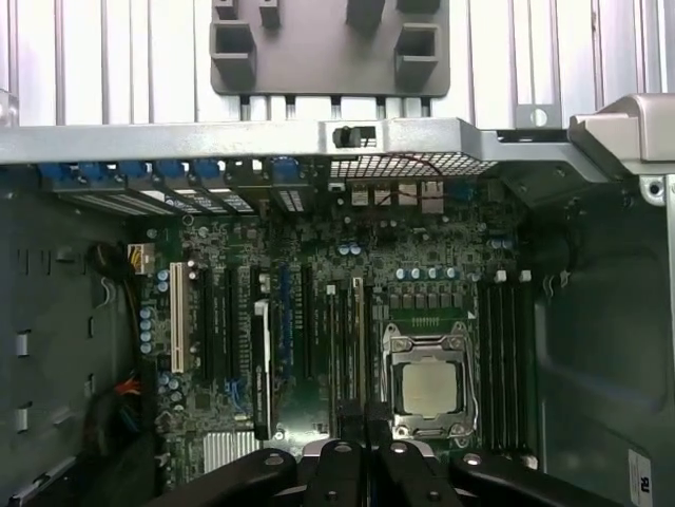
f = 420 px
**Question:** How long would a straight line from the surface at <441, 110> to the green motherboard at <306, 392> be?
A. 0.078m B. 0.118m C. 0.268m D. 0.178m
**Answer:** C. 0.268m

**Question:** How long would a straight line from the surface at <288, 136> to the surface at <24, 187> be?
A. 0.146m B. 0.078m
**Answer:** A. 0.146m

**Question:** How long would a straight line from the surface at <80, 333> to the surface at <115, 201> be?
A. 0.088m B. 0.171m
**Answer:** A. 0.088m

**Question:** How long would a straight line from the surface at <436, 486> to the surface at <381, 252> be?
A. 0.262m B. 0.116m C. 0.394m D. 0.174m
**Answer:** A. 0.262m

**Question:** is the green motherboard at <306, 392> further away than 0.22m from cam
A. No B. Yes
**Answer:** B. Yes

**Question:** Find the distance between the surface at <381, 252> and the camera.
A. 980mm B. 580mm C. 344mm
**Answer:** C. 344mm

